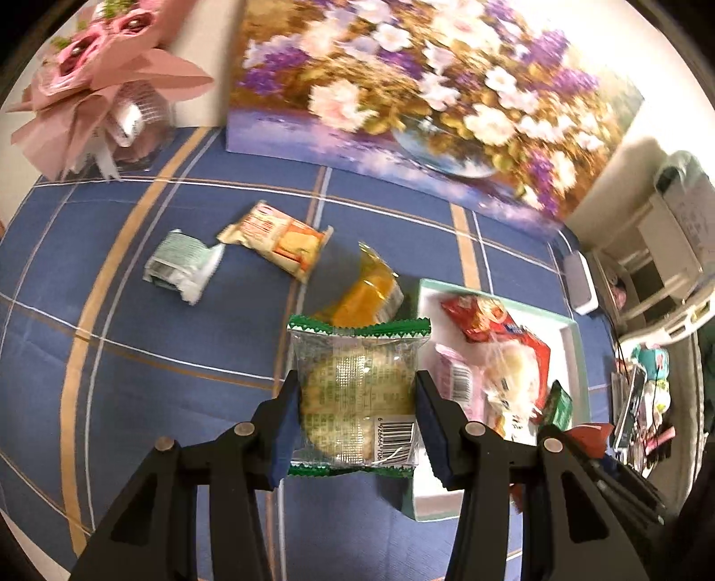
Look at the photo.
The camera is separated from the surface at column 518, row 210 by 387 mm.
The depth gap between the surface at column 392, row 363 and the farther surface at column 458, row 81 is 125 mm.
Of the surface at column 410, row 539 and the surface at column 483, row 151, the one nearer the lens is the surface at column 410, row 539.
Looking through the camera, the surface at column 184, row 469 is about 60 mm away.
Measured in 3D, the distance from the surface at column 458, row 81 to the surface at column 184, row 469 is 417 mm.
